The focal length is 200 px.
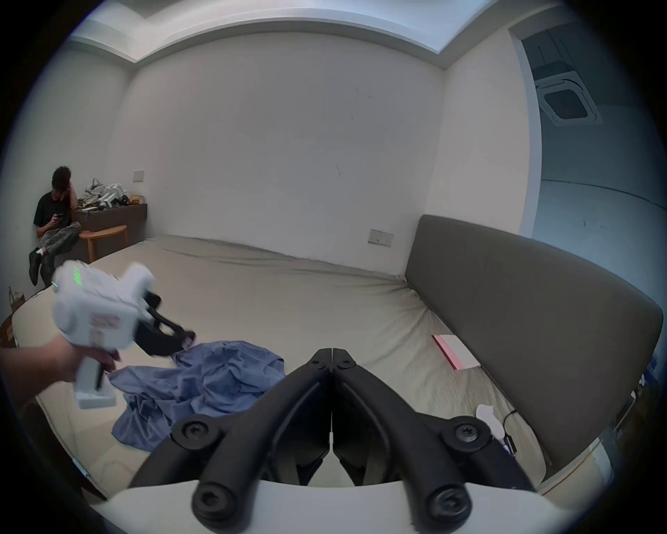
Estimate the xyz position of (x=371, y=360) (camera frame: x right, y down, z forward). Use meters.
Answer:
(0.117, 0.292, 0.566)

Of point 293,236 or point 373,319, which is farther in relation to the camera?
point 293,236

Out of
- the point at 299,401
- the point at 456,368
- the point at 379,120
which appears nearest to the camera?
the point at 299,401

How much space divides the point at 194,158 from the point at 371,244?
1506 mm

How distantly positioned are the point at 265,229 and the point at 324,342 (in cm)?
97.7

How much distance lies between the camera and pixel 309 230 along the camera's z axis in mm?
1335

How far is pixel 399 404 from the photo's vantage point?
0.058 meters

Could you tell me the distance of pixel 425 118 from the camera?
1089 millimetres

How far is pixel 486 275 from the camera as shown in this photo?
2.133ft

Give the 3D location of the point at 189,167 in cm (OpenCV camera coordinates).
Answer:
(-109.5, -76.0, 111.0)

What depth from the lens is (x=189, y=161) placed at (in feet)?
3.589

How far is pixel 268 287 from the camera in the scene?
874 millimetres

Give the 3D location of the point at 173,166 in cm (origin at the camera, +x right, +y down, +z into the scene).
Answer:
(-127.8, -80.0, 108.5)

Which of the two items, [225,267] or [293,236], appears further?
[293,236]

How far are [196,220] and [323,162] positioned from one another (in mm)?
1046

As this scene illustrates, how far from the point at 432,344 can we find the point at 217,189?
159.6 centimetres

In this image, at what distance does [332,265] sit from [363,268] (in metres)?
0.244

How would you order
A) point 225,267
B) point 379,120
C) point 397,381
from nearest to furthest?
point 397,381 < point 225,267 < point 379,120

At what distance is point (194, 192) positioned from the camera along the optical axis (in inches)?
46.35

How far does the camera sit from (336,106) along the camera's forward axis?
1.056 m

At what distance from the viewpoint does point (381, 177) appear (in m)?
1.239

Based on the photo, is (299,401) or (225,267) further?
(225,267)

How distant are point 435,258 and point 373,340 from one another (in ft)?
2.206
